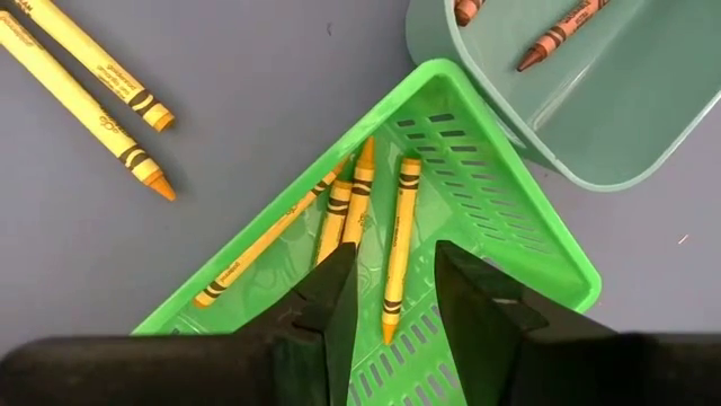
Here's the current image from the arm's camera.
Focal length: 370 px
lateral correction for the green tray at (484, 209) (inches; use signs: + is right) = 1.6
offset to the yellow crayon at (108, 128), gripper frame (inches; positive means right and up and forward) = [-4.0, 1.4, 1.4]
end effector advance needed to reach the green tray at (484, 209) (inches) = 1.9
